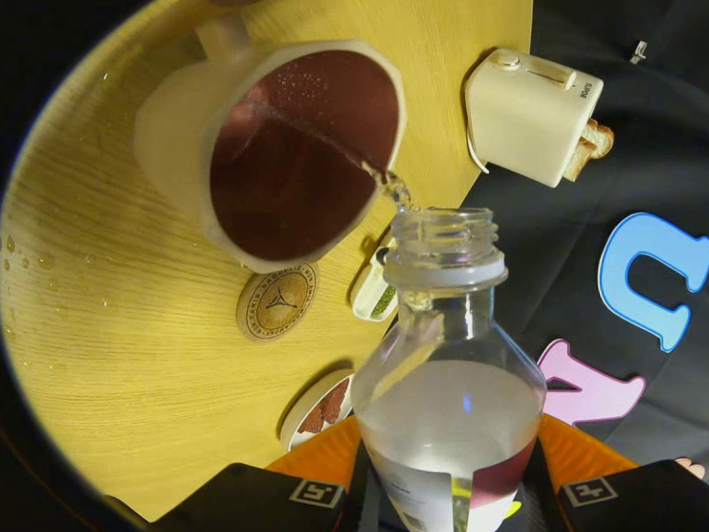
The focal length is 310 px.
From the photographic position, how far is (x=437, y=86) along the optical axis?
0.295 metres

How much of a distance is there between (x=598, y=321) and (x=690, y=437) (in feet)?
1.779

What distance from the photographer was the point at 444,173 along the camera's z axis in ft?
1.478

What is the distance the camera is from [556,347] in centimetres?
53.8

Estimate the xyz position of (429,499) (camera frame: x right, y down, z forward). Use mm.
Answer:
(17, 92, 77)

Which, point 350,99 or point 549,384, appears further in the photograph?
point 549,384

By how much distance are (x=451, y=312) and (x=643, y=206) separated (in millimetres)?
761

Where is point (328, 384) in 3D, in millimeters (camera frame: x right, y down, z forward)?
(-42, 170, 380)

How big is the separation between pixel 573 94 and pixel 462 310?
35.4 centimetres

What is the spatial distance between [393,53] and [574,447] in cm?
32.3

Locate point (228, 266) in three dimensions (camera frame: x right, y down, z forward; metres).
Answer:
(-0.091, -0.001, 0.212)

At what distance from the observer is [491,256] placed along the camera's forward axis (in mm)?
78

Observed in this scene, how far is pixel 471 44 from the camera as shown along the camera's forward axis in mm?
282

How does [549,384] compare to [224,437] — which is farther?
[549,384]

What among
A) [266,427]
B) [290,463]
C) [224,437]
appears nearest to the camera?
[290,463]

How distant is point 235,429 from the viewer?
0.278 metres

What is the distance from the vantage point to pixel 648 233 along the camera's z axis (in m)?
0.472

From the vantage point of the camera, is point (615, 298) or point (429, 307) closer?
point (429, 307)

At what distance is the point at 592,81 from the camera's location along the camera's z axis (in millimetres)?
227

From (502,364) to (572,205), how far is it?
0.675m

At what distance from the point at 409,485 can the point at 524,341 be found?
605mm

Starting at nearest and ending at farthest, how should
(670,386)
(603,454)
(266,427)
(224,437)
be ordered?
(603,454)
(224,437)
(266,427)
(670,386)

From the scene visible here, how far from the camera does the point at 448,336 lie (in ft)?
0.268
